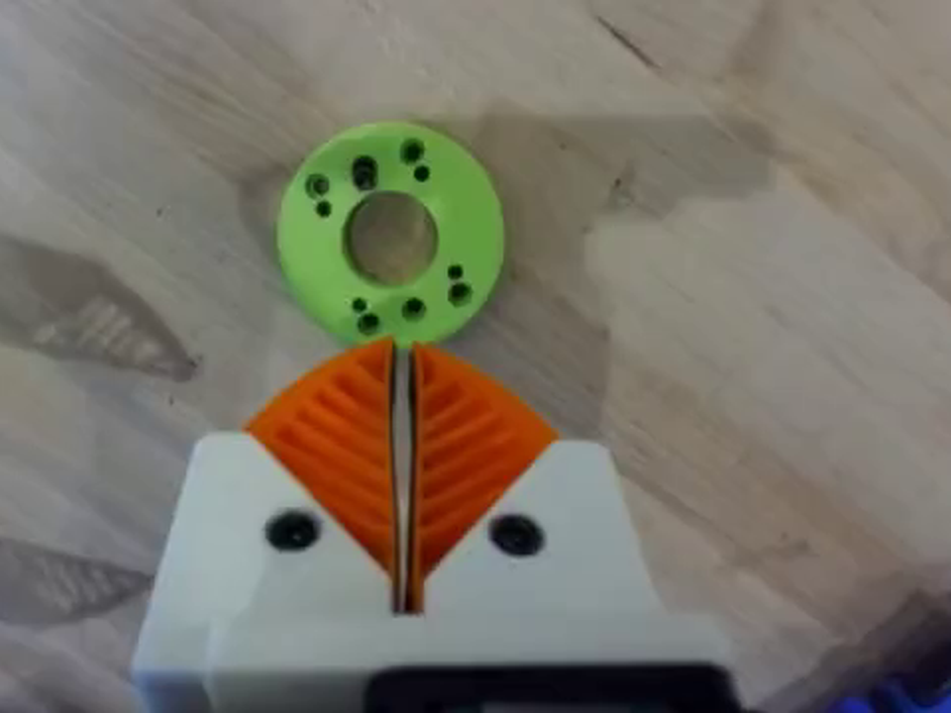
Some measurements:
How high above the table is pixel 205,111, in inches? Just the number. 0
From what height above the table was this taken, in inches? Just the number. 12
